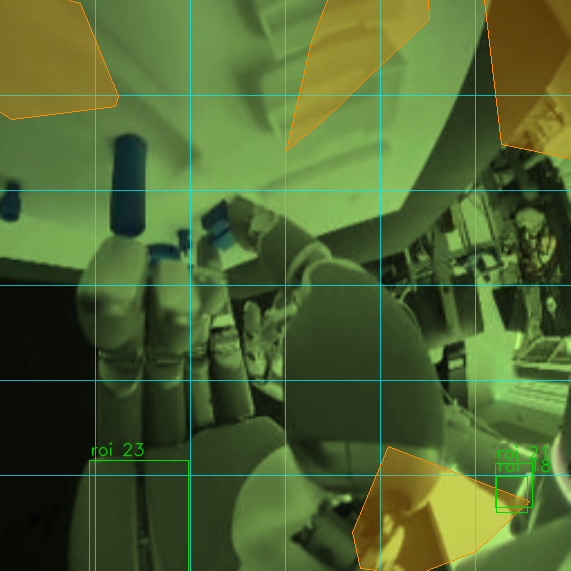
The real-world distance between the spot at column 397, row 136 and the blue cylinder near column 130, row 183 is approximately 17.5 centimeters.
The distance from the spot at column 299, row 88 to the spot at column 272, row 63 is 1.6 centimeters.
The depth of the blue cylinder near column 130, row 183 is 7.3 centimeters.
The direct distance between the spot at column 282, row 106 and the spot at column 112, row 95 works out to 7.4 centimeters.
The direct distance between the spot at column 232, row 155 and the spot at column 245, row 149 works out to 0.9 centimeters.
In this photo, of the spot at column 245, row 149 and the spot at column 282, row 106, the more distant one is the spot at column 245, row 149.
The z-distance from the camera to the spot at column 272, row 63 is 8.0 centimeters.
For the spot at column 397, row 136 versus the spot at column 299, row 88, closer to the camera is the spot at column 299, row 88.
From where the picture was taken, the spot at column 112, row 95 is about 5.9 centimeters away.
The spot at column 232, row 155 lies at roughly 12.9 centimeters from the camera.
